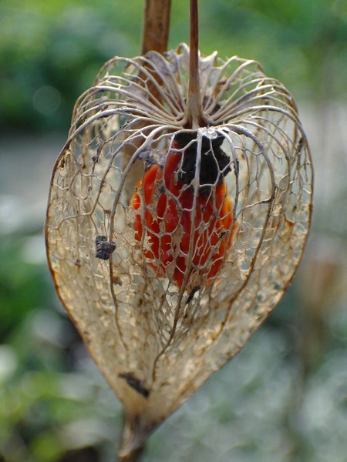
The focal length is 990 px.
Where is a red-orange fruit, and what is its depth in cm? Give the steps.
Pixel: (180, 224)
Edges: (155, 165), (209, 281)
Size in the image = √((209 − 155)² + (281 − 165)²) = 128 px
Physical size ≈ 1.7 cm
Distance from the camera = focal length × physical size ÷ size in the image = 990 × 1.7 ÷ 128 = 13.1 cm
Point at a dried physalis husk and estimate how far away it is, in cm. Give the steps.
Pixel: (175, 223)
Edges: (132, 448), (209, 57)
Size in the image = √((209 − 132)² + (448 − 57)²) = 399 px
Physical size ≈ 5.5 cm
Distance from the camera = focal length × physical size ÷ size in the image = 990 × 5.5 ÷ 399 = 13.6 cm
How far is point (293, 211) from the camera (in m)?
0.14
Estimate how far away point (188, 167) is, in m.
0.13
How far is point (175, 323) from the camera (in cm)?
12.9
